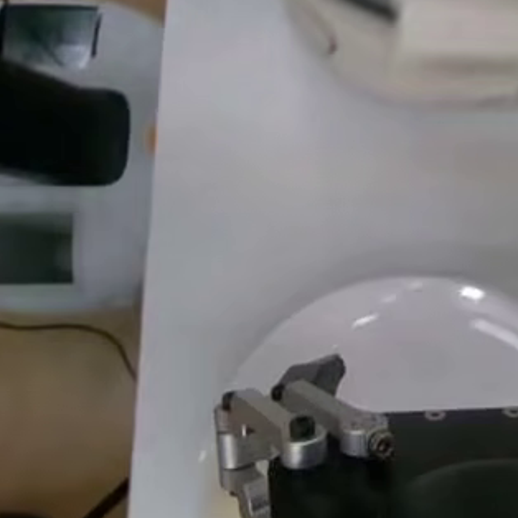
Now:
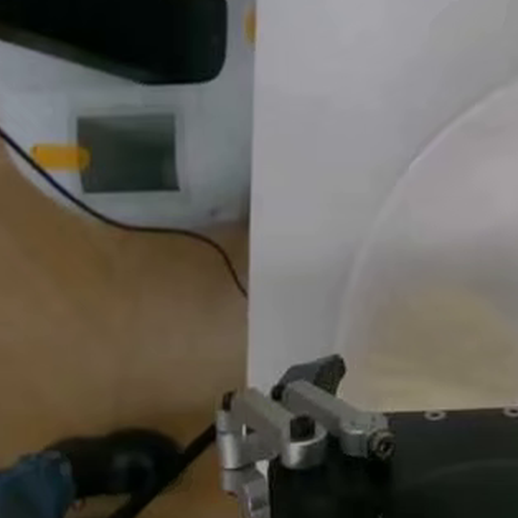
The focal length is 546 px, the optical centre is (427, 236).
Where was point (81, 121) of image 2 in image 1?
out of view
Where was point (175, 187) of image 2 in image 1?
[69, 279]
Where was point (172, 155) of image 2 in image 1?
[68, 250]
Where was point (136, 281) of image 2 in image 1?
[20, 361]
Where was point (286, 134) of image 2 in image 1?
[165, 313]
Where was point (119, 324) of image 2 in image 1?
out of view
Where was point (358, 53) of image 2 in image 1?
[221, 255]
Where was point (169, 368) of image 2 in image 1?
[51, 448]
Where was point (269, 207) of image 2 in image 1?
[150, 367]
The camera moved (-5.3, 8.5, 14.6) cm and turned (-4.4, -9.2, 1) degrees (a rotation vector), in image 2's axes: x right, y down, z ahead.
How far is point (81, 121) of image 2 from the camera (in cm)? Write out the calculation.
Same point in image 1: out of view, so can't triangulate
Estimated depth ≈ 83.2 cm
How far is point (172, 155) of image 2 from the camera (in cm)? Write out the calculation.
Same point in image 1: (68, 250)
Lens distortion: small
Corrected for the turn = (68, 250) rotated by (4.4, 9.2, -1) degrees = (182, 214)
Parallax in y = 214 − 155 = 59 px
Pixels from centre = 214 − 236 = -22 px
Depth = (focal length × move down − pixels from centre × move ahead) / parallax = (546 × 8.5 − (-22) × 14.6) / 59 = (4641 − (-321.2)) / 59 = 4962.2 / 59 = 84.1 cm
